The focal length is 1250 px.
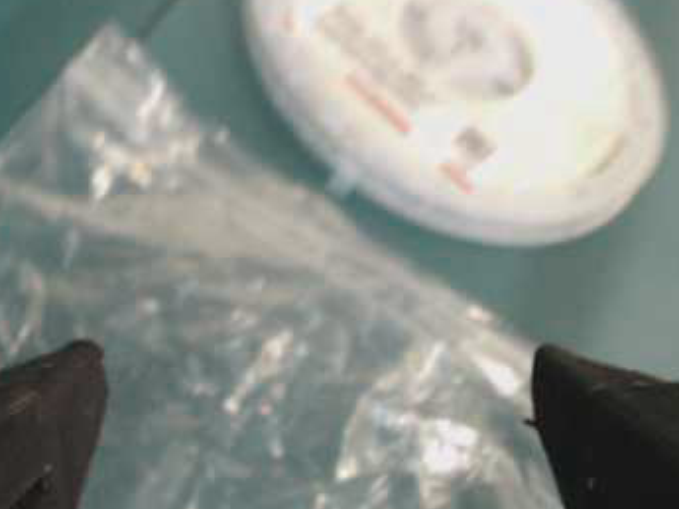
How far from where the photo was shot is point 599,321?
1.495 feet

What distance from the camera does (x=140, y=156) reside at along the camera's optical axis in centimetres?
41.7

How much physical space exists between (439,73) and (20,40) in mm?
157

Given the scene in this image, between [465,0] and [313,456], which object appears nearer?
[313,456]

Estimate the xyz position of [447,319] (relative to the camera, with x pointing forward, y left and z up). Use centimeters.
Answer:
(42.9, -3.7, -2.2)

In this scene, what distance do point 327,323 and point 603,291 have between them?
11.6 cm

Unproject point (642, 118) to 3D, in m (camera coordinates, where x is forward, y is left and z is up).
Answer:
(0.515, -0.124, 0.056)

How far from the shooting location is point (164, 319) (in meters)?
0.39

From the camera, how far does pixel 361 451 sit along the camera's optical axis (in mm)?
390

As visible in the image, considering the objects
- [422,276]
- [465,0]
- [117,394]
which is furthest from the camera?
[465,0]

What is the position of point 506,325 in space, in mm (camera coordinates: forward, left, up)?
(439, -59, -25)

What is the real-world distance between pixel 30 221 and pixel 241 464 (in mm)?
100

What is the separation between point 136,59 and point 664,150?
22.3 centimetres

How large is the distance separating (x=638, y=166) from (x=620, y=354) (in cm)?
8.9

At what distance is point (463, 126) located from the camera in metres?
0.47

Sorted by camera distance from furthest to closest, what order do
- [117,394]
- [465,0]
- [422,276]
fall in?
[465,0] > [422,276] > [117,394]

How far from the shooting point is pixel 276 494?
1.219 ft

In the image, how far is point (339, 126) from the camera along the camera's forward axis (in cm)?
45.0

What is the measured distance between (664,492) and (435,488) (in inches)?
11.40

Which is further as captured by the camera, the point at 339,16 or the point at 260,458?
the point at 339,16

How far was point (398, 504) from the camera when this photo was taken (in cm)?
38.5

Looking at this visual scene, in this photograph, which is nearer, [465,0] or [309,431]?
[309,431]

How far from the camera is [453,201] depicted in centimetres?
45.2
